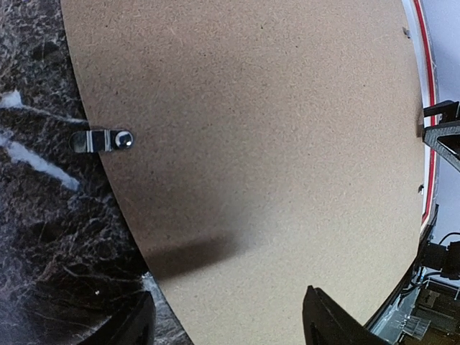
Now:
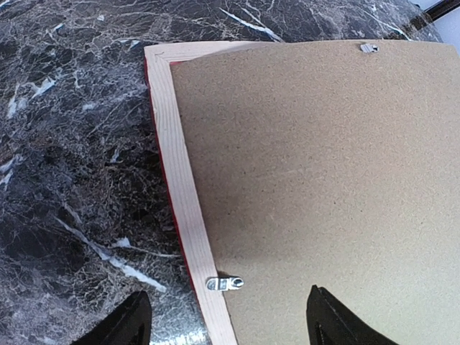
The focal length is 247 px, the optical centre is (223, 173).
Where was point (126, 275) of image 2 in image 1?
[13, 160]
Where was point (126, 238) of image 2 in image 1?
[16, 93]
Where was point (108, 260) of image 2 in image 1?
out of view
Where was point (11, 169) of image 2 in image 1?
out of view
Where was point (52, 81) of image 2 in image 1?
out of view
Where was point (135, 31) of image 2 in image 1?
out of view
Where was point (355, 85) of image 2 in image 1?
out of view
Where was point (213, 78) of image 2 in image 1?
out of view
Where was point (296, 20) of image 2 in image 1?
out of view
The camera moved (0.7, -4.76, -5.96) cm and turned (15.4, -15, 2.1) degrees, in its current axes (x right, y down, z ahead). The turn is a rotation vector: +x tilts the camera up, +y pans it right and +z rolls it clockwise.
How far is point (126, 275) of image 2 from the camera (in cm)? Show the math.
Match in image 1: (13, 160)
Lens distortion: too large to triangulate
Depth by eye ~ 14.1 cm
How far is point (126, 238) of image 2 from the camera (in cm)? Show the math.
Match in image 1: (16, 93)
Lens distortion: too large to triangulate
Depth by eye ~ 14.4 cm
